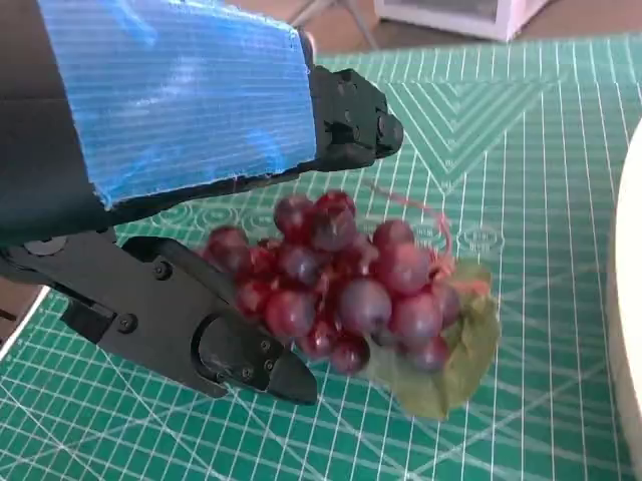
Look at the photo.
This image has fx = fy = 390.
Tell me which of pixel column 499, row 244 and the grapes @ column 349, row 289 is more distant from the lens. pixel column 499, row 244
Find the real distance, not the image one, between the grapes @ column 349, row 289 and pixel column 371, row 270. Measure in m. about 0.011 m
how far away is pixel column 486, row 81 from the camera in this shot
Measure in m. about 0.253 m
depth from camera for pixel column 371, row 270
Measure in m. about 0.136 m
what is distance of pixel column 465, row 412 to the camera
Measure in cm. about 14.9 cm
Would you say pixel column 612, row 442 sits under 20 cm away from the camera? yep
